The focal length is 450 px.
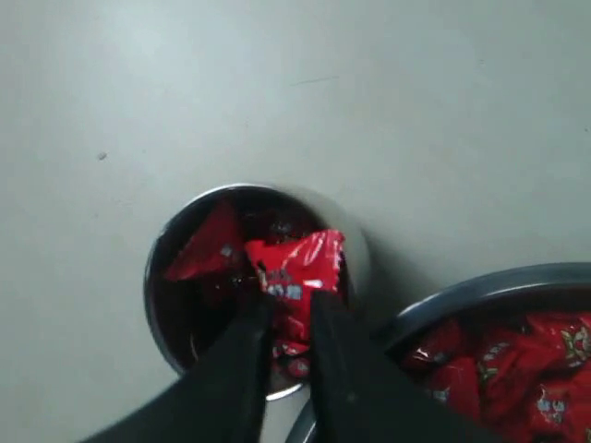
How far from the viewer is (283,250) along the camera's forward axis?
134mm

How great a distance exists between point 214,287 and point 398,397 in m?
0.102

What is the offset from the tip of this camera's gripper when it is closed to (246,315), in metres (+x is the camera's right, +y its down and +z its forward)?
(-0.010, -0.007, -0.020)

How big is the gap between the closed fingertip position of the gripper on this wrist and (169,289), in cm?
4.9

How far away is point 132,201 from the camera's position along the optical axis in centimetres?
23.5

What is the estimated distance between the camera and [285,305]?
0.128 m

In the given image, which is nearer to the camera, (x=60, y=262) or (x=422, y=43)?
(x=422, y=43)

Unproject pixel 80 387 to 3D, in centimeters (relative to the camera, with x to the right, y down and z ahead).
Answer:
(-10.9, 9.4, 23.4)

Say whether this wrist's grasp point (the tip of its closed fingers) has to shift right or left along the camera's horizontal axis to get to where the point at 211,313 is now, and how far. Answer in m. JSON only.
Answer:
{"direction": "left", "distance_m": 0.029}

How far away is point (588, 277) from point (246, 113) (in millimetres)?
157

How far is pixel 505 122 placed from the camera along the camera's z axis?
197 mm

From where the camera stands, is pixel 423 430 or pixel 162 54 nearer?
pixel 423 430

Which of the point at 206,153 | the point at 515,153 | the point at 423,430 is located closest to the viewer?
the point at 423,430

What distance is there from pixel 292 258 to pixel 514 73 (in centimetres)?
13.7

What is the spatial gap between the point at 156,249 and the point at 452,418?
0.106m

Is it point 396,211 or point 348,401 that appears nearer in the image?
point 348,401

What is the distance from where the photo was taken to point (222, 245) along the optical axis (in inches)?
6.06

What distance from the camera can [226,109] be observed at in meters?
0.226

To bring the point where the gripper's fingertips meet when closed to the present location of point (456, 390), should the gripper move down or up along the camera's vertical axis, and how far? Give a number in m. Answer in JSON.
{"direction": "down", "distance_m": 0.035}

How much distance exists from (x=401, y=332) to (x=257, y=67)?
5.50 inches

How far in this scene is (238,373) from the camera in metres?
0.078

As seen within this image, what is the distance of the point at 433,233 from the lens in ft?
0.658

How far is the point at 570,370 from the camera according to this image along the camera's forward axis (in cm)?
17.1

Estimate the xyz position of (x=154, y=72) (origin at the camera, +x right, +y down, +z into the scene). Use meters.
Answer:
(-0.072, -0.067, 0.237)

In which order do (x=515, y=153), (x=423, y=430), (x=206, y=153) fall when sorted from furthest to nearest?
(x=206, y=153), (x=515, y=153), (x=423, y=430)

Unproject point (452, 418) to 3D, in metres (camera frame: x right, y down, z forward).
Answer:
(0.022, 0.031, 0.065)

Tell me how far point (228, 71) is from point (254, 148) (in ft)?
0.136
